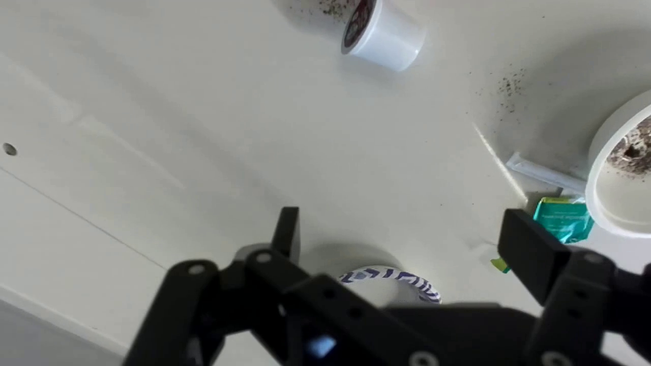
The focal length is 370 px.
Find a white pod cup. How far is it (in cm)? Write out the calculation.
Location: (392, 43)
Edges: (349, 21), (422, 45)
Span in the image = √((422 - 349)² + (45 - 21)²) = 77 px
True span ≈ 5.7 cm
Depth = focal length · true span / span in the image = 370 · 5.7 / 77 = 27.4 cm
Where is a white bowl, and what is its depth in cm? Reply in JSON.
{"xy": [599, 157], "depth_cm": 29.4}
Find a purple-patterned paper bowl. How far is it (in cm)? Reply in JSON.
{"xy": [386, 273], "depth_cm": 40.6}
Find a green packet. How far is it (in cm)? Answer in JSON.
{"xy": [562, 218], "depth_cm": 38.8}
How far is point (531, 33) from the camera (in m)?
0.29
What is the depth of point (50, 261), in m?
0.47
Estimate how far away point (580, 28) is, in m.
0.29
